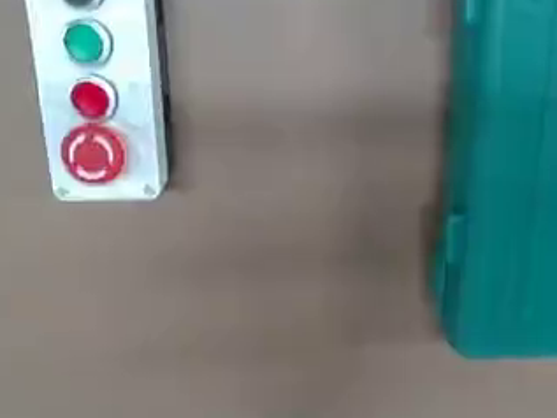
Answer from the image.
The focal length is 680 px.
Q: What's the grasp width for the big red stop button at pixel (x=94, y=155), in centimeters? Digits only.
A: 3.9
